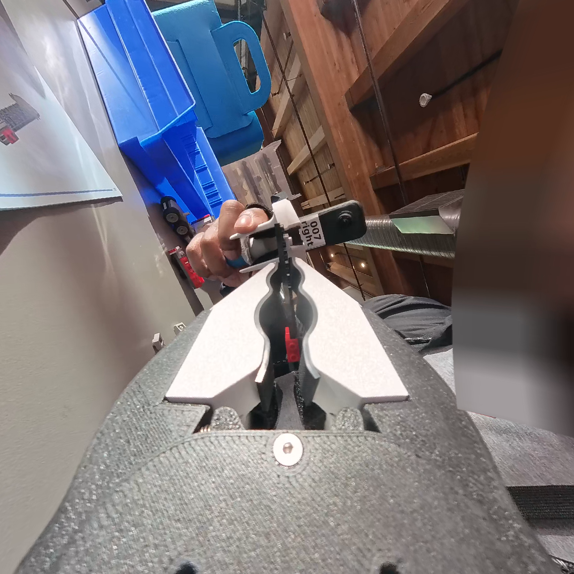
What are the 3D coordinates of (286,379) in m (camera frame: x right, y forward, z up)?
(0.000, 0.300, -0.115)

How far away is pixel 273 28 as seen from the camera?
4.764 meters

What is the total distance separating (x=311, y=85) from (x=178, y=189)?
4.352m

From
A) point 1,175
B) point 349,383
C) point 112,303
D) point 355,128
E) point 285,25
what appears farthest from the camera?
point 285,25

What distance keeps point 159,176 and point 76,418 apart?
12.57 inches

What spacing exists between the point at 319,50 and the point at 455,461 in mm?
4726

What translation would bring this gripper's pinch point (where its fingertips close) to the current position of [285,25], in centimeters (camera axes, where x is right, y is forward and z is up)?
(-1.9, 425.6, 476.4)

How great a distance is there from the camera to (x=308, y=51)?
3.353 metres

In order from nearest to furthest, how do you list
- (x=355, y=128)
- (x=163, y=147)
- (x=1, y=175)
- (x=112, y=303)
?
(x=1, y=175)
(x=112, y=303)
(x=163, y=147)
(x=355, y=128)

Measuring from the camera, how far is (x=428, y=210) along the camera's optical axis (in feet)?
6.659

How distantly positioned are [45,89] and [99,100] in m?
0.145

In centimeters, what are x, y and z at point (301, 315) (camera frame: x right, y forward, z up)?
(0.6, 10.8, -1.3)

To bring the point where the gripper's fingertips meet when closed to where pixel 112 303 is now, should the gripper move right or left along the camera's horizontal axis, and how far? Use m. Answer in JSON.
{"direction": "left", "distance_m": 0.104}

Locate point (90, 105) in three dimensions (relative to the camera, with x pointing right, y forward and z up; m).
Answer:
(-0.210, 0.257, 0.194)

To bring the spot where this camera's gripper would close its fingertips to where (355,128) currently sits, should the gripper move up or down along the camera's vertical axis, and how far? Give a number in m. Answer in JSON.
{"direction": "up", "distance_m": 2.423}

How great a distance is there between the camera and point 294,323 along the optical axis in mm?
133

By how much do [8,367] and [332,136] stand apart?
4.385 meters

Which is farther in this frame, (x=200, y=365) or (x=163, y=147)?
(x=163, y=147)

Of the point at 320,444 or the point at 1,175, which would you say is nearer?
the point at 320,444

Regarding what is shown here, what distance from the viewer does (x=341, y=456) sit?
0.049 meters

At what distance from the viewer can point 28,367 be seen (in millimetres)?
84

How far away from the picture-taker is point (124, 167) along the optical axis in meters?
0.268

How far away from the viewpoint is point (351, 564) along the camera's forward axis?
37 mm

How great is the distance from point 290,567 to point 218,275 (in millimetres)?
234

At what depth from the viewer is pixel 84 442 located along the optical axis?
91 millimetres

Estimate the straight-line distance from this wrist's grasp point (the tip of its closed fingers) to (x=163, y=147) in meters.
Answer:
0.245

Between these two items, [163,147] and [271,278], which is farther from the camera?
[163,147]
